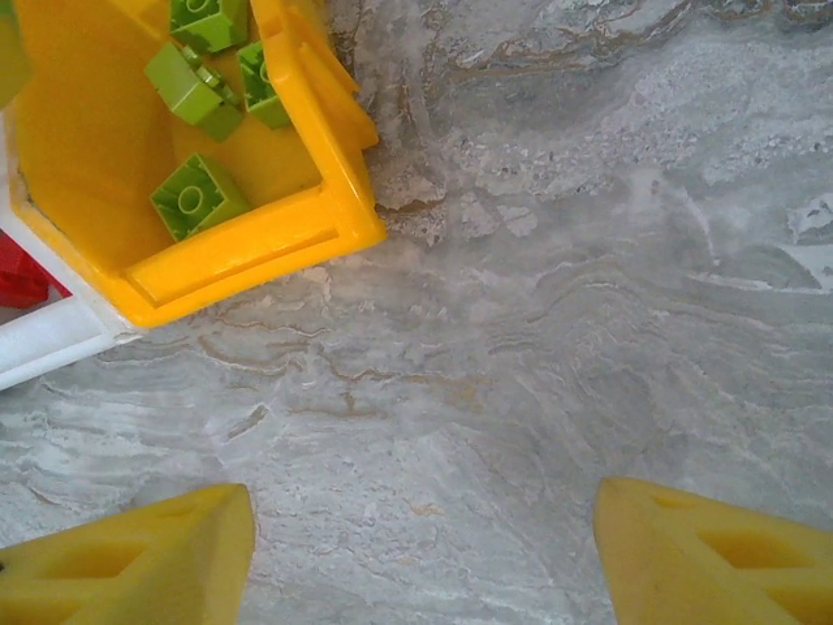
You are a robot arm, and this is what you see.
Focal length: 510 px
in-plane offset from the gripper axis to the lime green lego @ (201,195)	97 millimeters to the left, 23 millimeters up.
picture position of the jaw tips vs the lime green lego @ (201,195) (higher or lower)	Lower.
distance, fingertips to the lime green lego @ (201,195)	186 millimeters.
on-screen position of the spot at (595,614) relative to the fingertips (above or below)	Below.
